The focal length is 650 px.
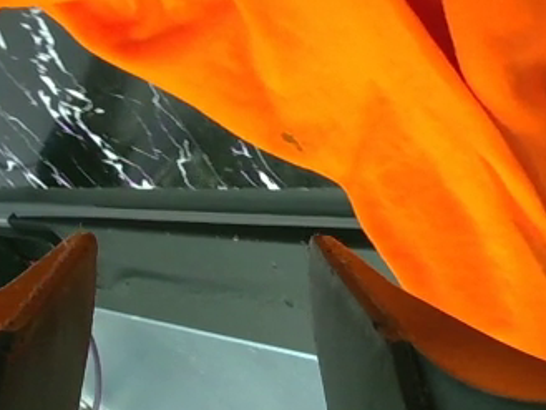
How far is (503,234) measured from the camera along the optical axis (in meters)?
0.23

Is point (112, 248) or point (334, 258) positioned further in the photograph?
point (112, 248)

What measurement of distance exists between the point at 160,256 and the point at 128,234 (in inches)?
1.12

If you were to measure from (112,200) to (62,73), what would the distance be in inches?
4.77

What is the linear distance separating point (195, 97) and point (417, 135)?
0.10 m

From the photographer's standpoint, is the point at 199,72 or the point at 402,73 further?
the point at 199,72

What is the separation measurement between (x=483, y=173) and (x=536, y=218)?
0.02 meters

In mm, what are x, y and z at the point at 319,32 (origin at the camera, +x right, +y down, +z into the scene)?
(17, -64, 240)

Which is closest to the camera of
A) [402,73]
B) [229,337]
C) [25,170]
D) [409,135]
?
[402,73]

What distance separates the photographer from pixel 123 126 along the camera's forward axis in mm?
369

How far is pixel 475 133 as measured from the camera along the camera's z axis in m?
0.21

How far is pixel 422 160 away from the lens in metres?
0.24

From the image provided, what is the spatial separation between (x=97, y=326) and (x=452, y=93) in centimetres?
57.8

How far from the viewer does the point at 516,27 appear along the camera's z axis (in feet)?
0.63

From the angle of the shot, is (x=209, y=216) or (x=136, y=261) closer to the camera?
(x=209, y=216)

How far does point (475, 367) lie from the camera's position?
78 mm

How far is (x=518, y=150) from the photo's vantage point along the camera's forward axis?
0.699ft

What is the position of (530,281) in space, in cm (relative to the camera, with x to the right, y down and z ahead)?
(8.8, 2.6, 23.7)

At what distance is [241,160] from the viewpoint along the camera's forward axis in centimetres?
33.9

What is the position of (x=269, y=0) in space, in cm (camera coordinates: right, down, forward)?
(-0.1, -7.6, 24.0)

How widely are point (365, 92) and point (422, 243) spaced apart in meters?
0.06

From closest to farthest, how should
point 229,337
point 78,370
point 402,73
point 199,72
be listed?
point 78,370 → point 402,73 → point 199,72 → point 229,337

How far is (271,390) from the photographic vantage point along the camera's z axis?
57.9 cm
